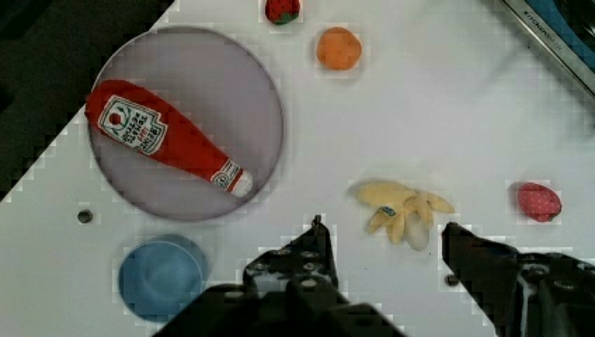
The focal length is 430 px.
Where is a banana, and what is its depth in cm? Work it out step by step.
Location: (397, 204)
Opposite edges: (390, 241), (406, 187)
Span in the image = √((406 - 390)² + (241 - 187)²) = 56 px
Physical span ≈ 7.5 cm
Depth = focal length · physical span / span in the image = 430 · 7.5 / 56 = 57.6 cm
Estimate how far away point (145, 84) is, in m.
0.576
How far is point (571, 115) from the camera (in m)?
0.590
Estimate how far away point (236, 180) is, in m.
0.556
